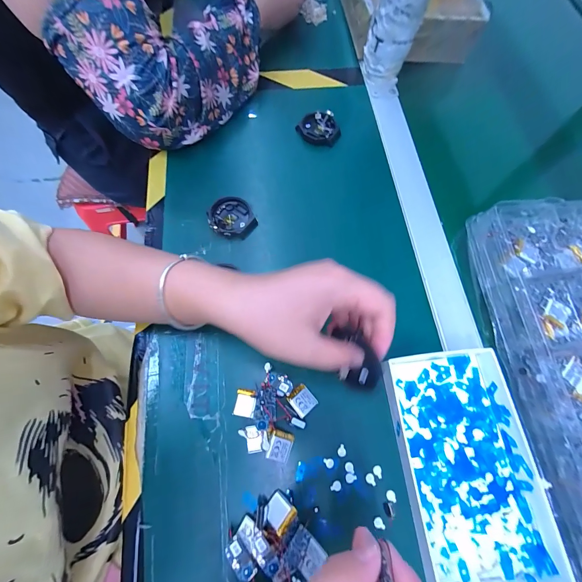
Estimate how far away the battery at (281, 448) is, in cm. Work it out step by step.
Endpoints: (283, 431), (274, 461)
Actual size ≈ 2.7 cm
Size in the image = √((283 − 274)² + (461 − 431)²) = 31 px
Focal length ≈ 290 px
Distance = focal length × actual size ÷ size in the image = 290 × 2.7 ÷ 31 = 25.3 cm
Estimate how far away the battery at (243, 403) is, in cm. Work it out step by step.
Endpoints: (248, 389), (242, 417)
Actual size ≈ 2.6 cm
Size in the image = √((248 − 242)² + (417 − 389)²) = 29 px
Distance = focal length × actual size ÷ size in the image = 290 × 2.6 ÷ 29 = 26.0 cm
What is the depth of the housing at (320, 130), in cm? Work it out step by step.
Endpoints: (295, 128), (339, 128)
Actual size ≈ 6.0 cm
Size in the image = 339 − 295 = 44 px
Distance = focal length × actual size ÷ size in the image = 290 × 6.0 ÷ 44 = 39.5 cm
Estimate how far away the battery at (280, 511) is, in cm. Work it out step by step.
Endpoints: (269, 499), (292, 523)
Actual size ≈ 2.7 cm
Size in the image = √((292 − 269)² + (523 − 499)²) = 33 px
Distance = focal length × actual size ÷ size in the image = 290 × 2.7 ÷ 33 = 23.7 cm
